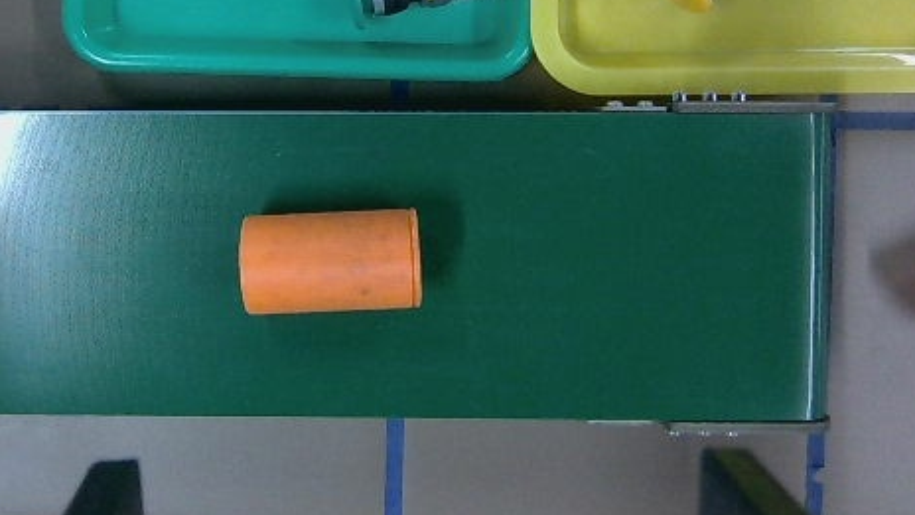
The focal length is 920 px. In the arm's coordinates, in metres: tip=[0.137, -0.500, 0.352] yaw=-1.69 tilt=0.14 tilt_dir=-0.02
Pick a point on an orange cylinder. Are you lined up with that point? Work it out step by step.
Orange cylinder: at (353, 261)
Spot straight below the gripper: (384, 285)
Gap right in the image ≈ -0.014 m
Gap up in the image ≈ 0.010 m
Image right, in the arm's axes = (cos(yaw), sin(yaw)) = (cos(-1.69), sin(-1.69)) = (-0.119, -0.993)
Image up, in the arm's axes = (-sin(yaw), cos(yaw)) = (0.993, -0.119)
Move = gap right × image right + gap up × image up = -0.014 × (-0.119, -0.993) + 0.010 × (0.993, -0.119) = (0.012, 0.013) m
Target = tip + move = (0.137, -0.500) + (0.012, 0.013) = (0.149, -0.487) m
Distance to move = √(0.012² + 0.013²) = 0.018 m
Lined up (within 0.02 m)? 0.018 < 0.02, so yes
